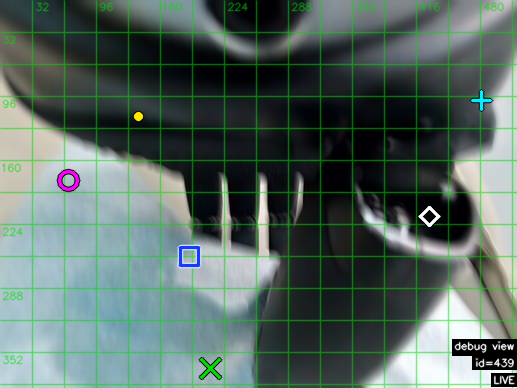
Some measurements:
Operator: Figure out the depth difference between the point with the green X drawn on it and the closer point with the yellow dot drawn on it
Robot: about 40mm
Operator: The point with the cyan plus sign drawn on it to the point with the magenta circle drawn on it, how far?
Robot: about 185mm
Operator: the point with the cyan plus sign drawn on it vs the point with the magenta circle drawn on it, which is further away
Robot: the point with the magenta circle drawn on it
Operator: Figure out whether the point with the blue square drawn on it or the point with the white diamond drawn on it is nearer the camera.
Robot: the point with the white diamond drawn on it
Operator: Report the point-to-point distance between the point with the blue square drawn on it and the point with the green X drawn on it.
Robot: about 49mm
